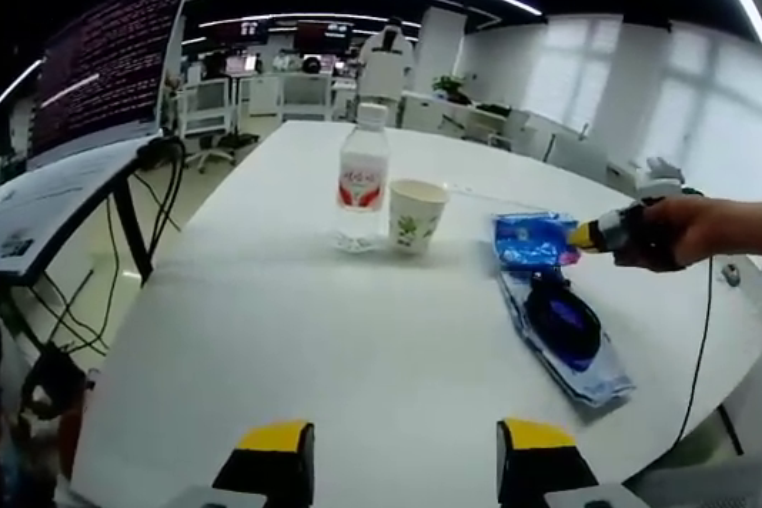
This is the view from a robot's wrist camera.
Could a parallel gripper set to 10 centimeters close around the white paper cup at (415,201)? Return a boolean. true
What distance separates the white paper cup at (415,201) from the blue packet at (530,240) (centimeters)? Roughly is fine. The distance is about 17 centimeters.
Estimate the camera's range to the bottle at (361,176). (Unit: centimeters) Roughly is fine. Somewhere near 30 centimeters.
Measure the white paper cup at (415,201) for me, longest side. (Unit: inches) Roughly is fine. That's around 4 inches.
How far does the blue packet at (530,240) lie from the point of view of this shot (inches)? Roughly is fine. 15 inches from the camera.
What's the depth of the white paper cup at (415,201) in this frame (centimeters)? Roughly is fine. The camera is 33 centimeters from the white paper cup at (415,201).
